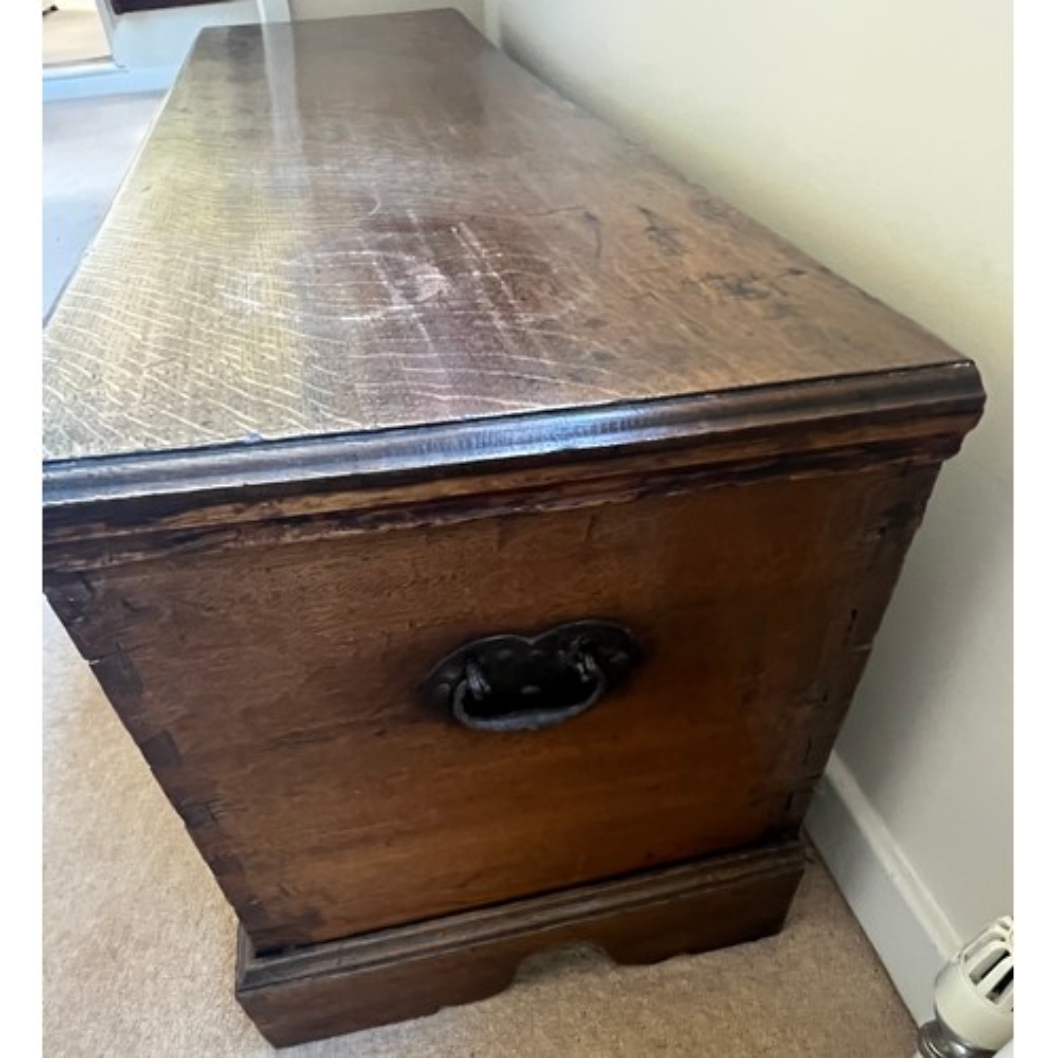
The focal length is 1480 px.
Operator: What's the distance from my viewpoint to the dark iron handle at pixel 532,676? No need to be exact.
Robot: 99 cm
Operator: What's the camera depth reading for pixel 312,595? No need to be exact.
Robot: 91 cm
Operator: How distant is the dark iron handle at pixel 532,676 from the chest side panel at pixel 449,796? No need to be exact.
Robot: 14 cm
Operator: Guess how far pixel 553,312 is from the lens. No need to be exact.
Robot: 97 cm
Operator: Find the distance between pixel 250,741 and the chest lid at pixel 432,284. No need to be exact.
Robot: 33 cm
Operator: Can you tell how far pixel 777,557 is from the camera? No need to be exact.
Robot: 97 cm
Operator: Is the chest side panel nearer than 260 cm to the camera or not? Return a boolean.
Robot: True
